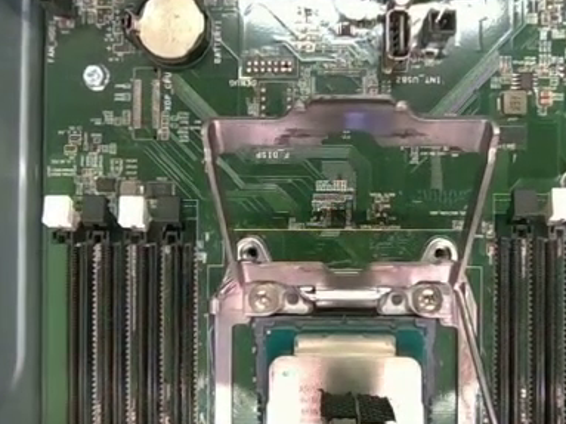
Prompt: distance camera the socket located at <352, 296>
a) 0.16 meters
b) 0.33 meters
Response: a)

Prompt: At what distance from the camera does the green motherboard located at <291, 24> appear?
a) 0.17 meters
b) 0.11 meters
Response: a)

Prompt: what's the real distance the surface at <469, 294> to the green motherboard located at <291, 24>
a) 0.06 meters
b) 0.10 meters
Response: b)

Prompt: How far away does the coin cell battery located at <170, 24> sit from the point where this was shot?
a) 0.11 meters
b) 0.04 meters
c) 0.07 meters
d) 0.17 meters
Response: d)

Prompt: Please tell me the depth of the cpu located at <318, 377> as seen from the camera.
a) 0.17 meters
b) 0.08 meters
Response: a)

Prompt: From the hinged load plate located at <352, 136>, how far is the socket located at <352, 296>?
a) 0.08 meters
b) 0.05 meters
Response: b)

